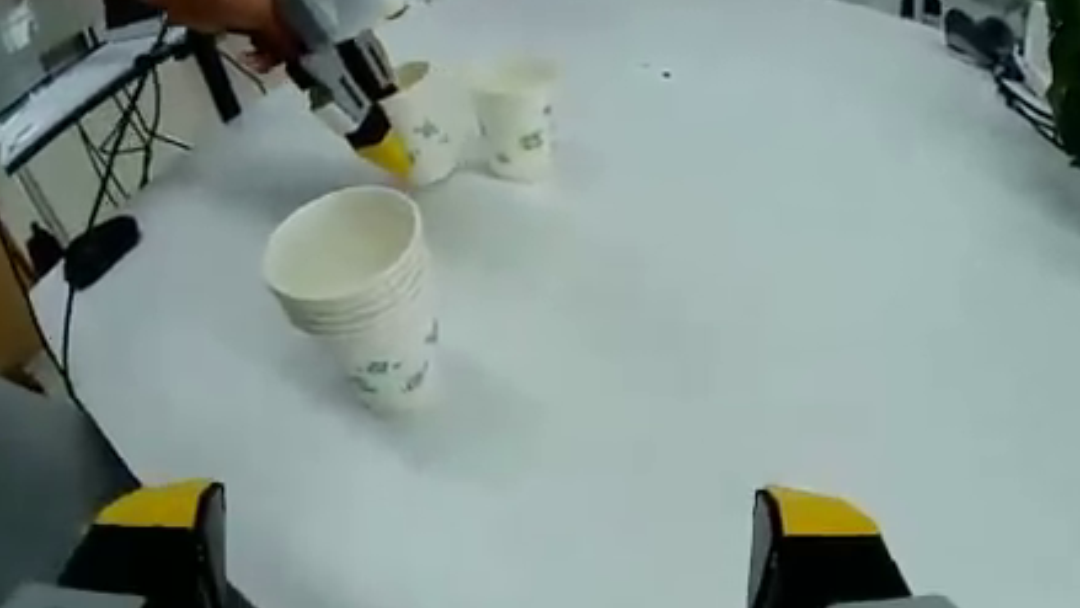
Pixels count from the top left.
Query: How much does the cup seen at column 512, row 92 measure along its longest side?
Result: 9.8cm
Query: Would a 10cm slot accommodate the cup seen at column 512, row 92 widthwise? (yes/no)
Result: Yes
